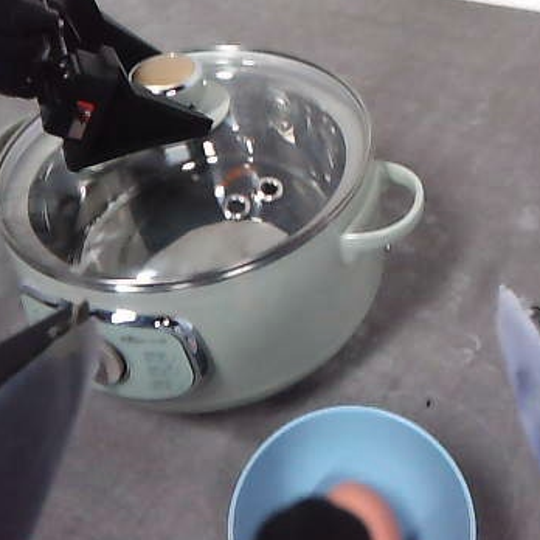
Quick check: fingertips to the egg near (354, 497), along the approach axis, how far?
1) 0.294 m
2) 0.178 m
2)
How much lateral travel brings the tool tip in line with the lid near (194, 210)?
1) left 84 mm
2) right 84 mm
1)
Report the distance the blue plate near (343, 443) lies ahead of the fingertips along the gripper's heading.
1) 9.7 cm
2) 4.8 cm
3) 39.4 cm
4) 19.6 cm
4)
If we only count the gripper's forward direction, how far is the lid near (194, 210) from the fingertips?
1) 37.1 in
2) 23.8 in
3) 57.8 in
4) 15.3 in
4)
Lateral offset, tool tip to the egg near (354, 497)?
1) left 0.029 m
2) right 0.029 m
2)
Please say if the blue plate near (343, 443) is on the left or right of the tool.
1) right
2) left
1)
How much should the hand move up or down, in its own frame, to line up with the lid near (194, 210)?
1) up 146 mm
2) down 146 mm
2)
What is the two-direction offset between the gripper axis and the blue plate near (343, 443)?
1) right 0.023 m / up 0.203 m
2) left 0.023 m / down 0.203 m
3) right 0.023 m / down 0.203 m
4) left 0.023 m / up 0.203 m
3)
